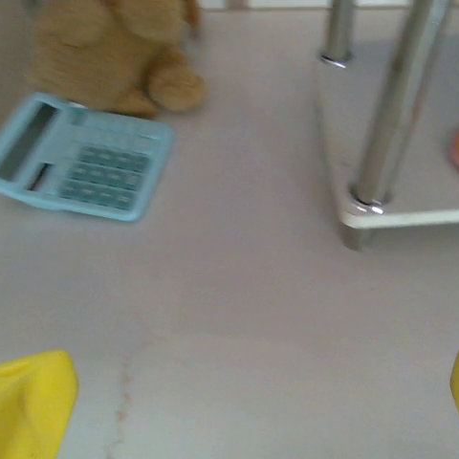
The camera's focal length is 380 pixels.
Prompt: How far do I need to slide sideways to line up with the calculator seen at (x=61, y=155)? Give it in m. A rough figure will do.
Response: Left 0.19m

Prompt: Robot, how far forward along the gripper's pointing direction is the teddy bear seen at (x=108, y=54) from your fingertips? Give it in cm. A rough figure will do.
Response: 31cm

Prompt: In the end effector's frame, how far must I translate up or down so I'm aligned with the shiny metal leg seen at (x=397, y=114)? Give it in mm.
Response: Up 42mm

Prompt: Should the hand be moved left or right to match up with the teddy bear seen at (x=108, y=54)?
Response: Left

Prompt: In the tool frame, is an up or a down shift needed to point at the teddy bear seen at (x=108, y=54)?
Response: Up

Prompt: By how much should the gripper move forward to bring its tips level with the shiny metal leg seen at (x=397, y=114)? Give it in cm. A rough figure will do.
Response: 13cm

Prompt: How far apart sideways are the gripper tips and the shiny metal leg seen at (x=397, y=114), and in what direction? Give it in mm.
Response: Right 69mm

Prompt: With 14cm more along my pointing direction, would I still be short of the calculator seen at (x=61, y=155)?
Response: Yes

